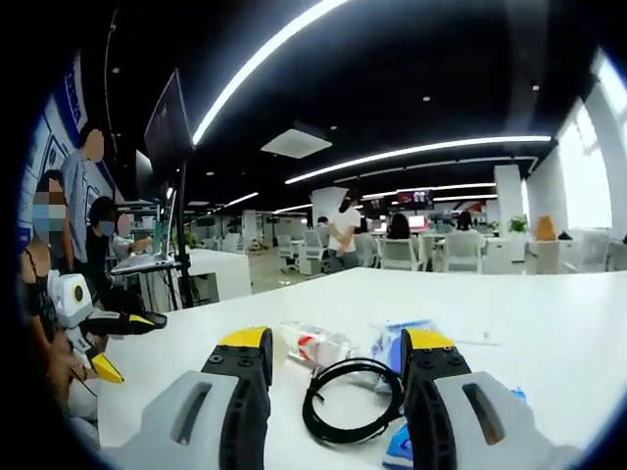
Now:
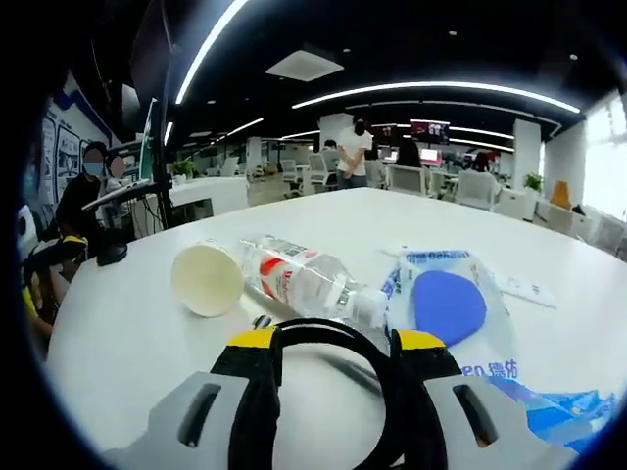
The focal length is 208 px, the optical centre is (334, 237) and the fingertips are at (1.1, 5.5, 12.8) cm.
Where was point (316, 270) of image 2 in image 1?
[333, 342]
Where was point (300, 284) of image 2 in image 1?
[324, 350]
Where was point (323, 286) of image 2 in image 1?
[337, 350]
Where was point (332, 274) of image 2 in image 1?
[341, 343]
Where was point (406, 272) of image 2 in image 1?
[386, 338]
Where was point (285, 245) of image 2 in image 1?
[310, 327]
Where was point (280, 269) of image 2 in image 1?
[312, 342]
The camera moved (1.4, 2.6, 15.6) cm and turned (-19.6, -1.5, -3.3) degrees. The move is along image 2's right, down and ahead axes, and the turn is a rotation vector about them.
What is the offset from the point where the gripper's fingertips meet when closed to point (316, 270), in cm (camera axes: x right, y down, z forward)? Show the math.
Match in image 1: (333, 342)
Lens distortion: too large to triangulate
Estimated depth ~ 17.2 cm
Right of the camera = (x - centre x) * depth / focal length = (316 - 334) * 17.2 / 208 = -1.5 cm
Down from the camera = (y - centre y) * depth / focal length = (270 - 237) * 17.2 / 208 = 2.7 cm
From the fingertips = (right, down, depth) - fingertips = (-1.5, 2.7, 17.2) - (1.1, 5.5, 12.8) = (-2.6, -2.8, 4.4) cm
Between the fingers? no
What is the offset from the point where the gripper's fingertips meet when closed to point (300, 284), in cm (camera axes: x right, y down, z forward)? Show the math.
Match in image 1: (324, 350)
Lens distortion: noticeable, but triangulation still works here
With the camera's turn undone = (324, 350) rotated by (19.6, 1.5, 3.3) degrees = (326, 269)
Disparity in x = 326 - 300 = 26 px
Pixels from centre = 326 - 334 = -8 px
Depth = (focal length * move right - pixels from centre * move ahead) / disparity = (208 * 1.4 - (-8) * 15.6) / 26 = (291.2 - (-124.8)) / 26 = 416 / 26 = 16.0 cm
Right of the camera = (x - centre x) * depth / focal length = (300 - 334) * 16.0 / 208 = -2.6 cm
Down from the camera = (y - centre y) * depth / focal length = (284 - 237) * 16.0 / 208 = 3.6 cm
From the fingertips = (right, down, depth) - fingertips = (-2.6, 3.6, 16.0) - (1.1, 5.5, 12.8) = (-3.7, -1.9, 3.2) cm
Between the fingers? no
